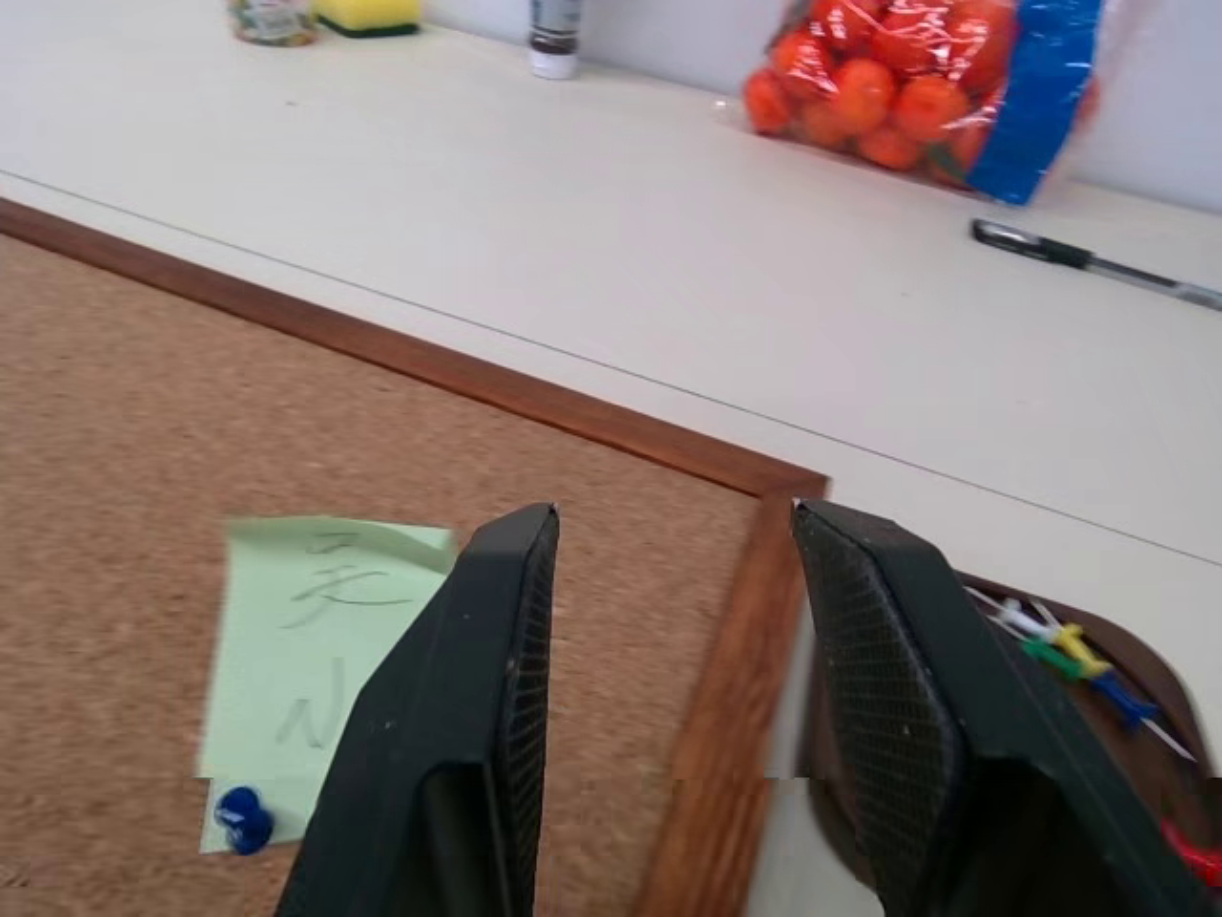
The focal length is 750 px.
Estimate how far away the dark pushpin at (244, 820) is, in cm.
13.8
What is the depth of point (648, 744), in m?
0.156
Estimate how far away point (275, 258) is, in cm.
30.3
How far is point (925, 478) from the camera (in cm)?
25.9
